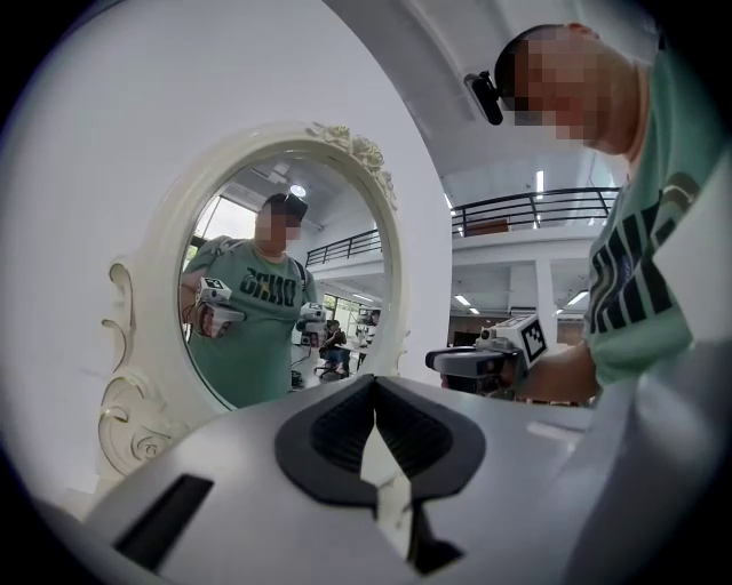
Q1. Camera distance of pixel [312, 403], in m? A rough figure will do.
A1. approx. 0.07 metres

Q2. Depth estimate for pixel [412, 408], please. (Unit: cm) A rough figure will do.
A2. approx. 7 centimetres

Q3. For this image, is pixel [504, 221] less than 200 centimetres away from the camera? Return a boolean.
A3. false

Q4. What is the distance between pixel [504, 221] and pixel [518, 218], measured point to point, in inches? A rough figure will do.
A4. approx. 12 inches

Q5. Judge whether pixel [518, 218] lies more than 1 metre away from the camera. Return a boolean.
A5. true

